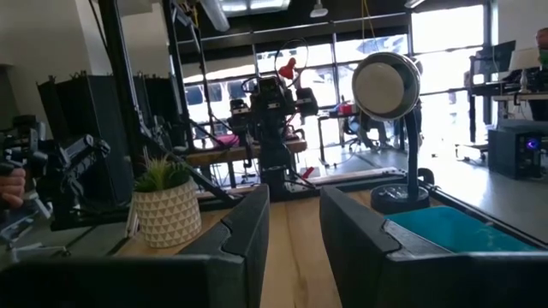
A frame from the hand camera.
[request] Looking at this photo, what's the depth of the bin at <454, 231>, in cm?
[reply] 44.0
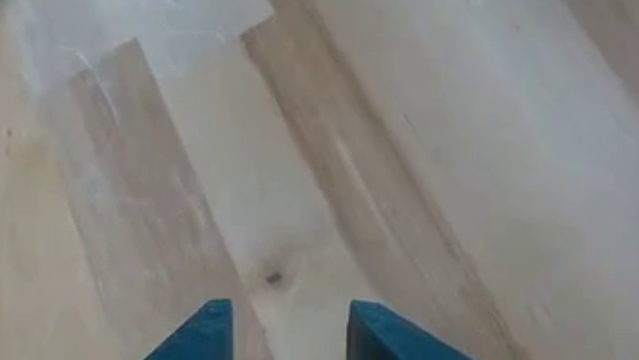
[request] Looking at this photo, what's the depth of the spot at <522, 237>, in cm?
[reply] 16.6
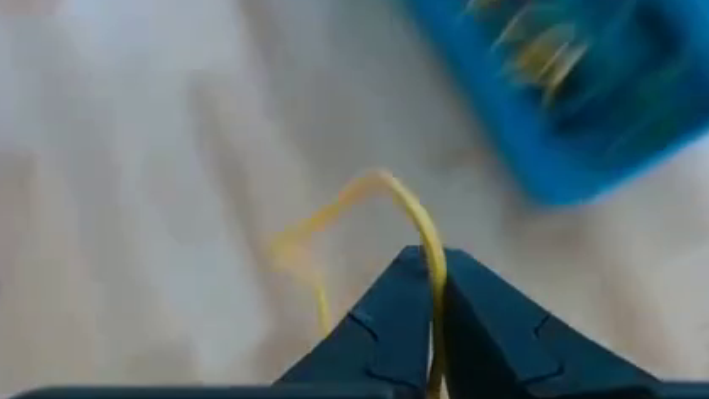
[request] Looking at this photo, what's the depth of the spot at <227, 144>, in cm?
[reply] 31.0
